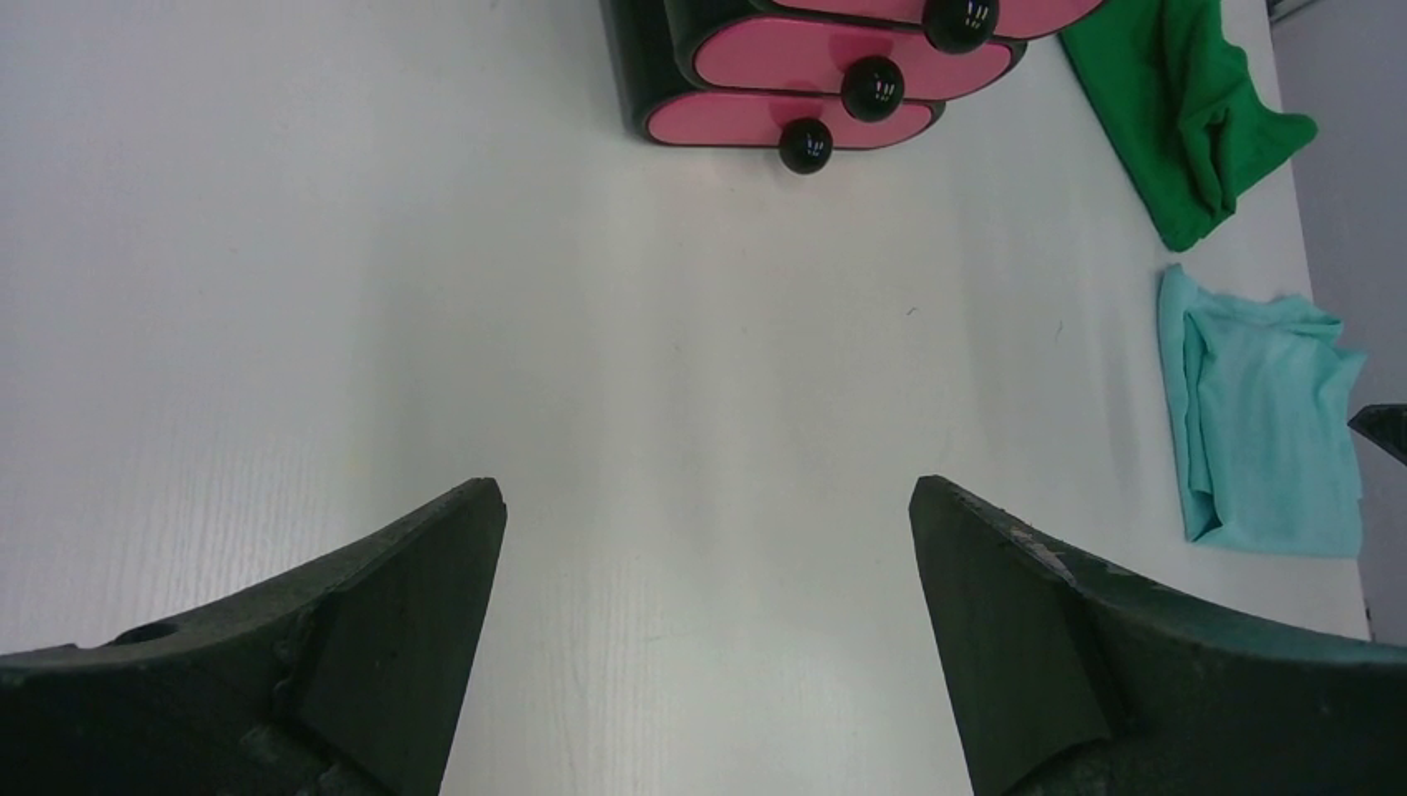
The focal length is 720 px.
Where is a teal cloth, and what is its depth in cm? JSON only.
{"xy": [1258, 372], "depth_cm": 58.8}
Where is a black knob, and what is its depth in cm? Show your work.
Position in the image: (871, 87)
Opposite edges: (872, 57), (872, 121)
Span in pixels = 121 − 57 = 64 px
True span ≈ 2.8 cm
Distance = focal length × true span / span in pixels = 720 × 2.8 / 64 = 31.5 cm
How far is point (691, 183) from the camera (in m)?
0.399
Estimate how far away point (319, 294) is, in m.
0.309
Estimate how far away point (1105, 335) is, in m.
0.535
